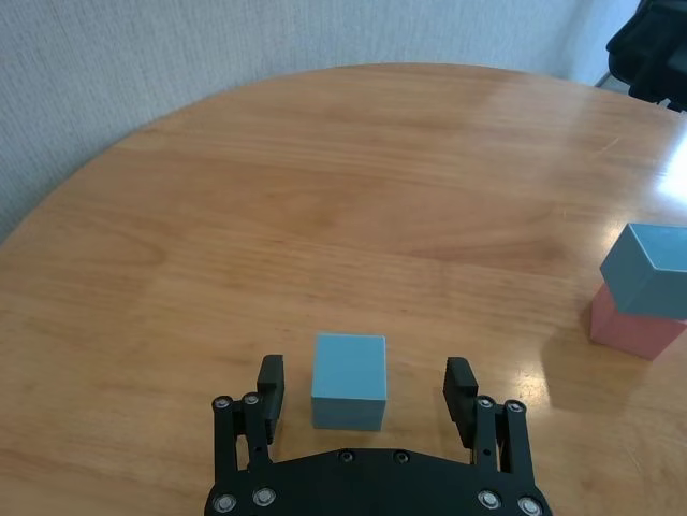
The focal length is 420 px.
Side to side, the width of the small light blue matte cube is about 3.0 centimeters.
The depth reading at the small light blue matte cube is 16.9 centimeters.
